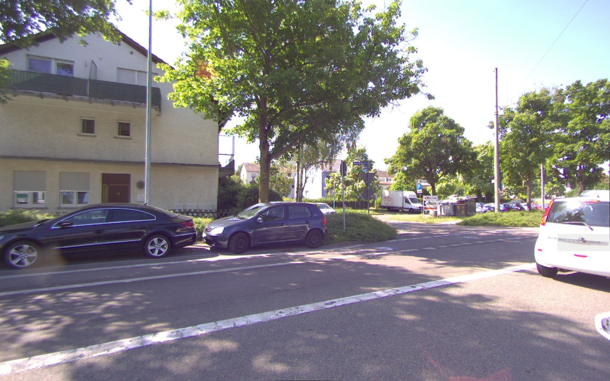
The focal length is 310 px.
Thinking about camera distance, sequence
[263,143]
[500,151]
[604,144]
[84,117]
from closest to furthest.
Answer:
[263,143] → [84,117] → [500,151] → [604,144]

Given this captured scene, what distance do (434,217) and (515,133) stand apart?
7989 mm

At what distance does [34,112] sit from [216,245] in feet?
42.1

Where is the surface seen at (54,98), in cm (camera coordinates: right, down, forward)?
(-1193, -427, 1477)

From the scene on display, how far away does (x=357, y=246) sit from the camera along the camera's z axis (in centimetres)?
1026

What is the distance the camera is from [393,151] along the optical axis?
29146 mm

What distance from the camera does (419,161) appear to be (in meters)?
27.9

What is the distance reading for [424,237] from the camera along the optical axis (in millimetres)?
12492

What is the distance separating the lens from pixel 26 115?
49.3 ft

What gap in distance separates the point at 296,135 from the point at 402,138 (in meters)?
17.4

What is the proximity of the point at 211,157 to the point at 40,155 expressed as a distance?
7.71m

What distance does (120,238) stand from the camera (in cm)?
787

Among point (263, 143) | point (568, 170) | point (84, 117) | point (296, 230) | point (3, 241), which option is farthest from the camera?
point (568, 170)

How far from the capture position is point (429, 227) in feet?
56.5

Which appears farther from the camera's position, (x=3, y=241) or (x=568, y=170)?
(x=568, y=170)

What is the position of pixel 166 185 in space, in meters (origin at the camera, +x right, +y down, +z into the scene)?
(-7.83, -0.38, 17.38)

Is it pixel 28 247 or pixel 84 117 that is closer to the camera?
pixel 28 247

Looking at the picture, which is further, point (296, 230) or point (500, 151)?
point (500, 151)

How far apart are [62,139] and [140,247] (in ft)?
37.2

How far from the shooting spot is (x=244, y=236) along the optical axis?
9464 mm

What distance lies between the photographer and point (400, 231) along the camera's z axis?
15694 mm

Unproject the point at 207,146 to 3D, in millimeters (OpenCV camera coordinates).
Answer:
(-5806, -2608, 18228)

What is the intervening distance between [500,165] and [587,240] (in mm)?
20470
